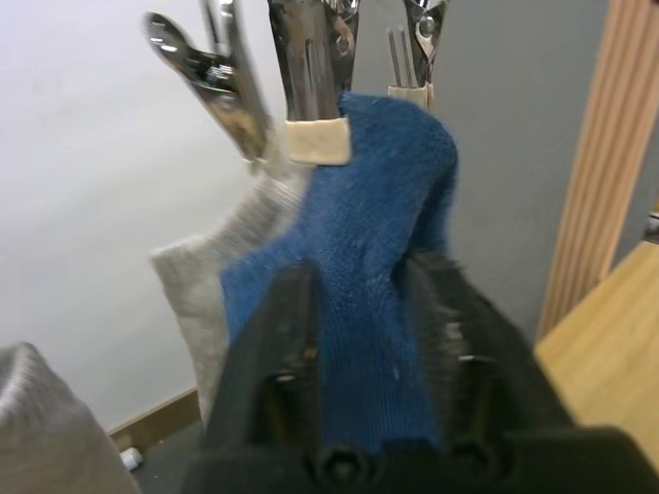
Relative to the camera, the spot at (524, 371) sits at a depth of 6 cm.
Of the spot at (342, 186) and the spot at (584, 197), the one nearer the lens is the spot at (342, 186).
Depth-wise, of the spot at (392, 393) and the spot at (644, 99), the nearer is the spot at (392, 393).
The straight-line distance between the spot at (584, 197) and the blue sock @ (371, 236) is 31 cm.
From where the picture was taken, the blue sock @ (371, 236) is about 10 cm away.
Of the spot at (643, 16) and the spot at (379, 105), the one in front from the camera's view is the spot at (379, 105).
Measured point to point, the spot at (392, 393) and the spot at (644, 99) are 31 cm apart.
